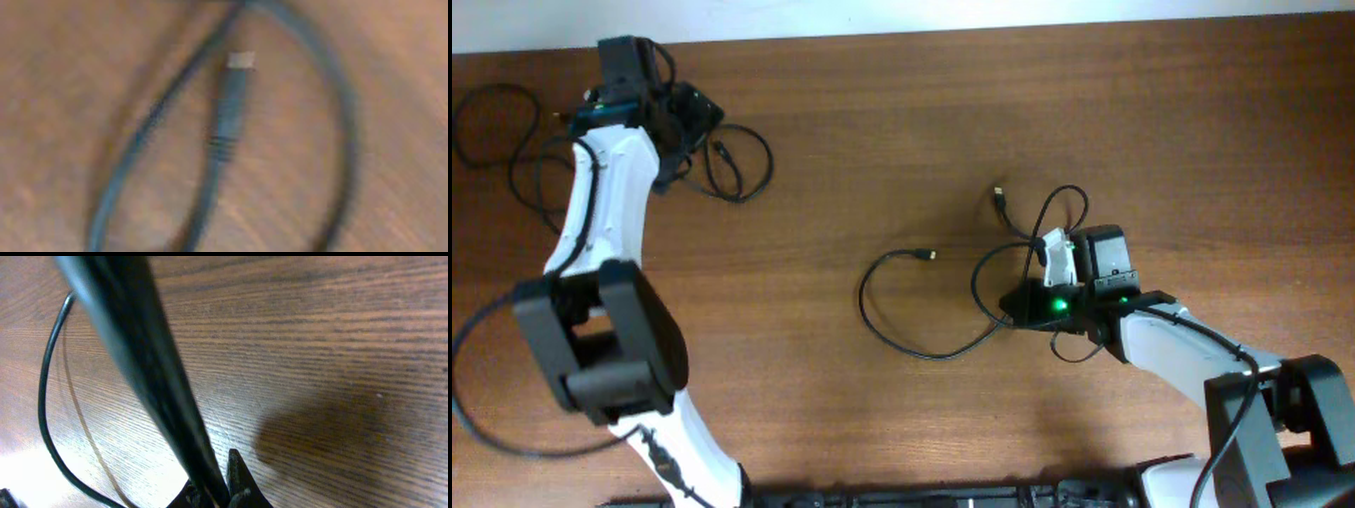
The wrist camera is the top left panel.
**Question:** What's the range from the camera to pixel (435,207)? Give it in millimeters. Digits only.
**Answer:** 264

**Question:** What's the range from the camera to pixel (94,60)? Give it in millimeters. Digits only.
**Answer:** 211

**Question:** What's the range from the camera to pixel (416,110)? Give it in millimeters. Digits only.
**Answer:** 256

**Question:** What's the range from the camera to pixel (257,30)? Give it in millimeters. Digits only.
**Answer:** 229

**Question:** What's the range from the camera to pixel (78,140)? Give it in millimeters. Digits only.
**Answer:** 212

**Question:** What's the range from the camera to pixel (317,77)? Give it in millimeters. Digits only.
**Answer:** 239

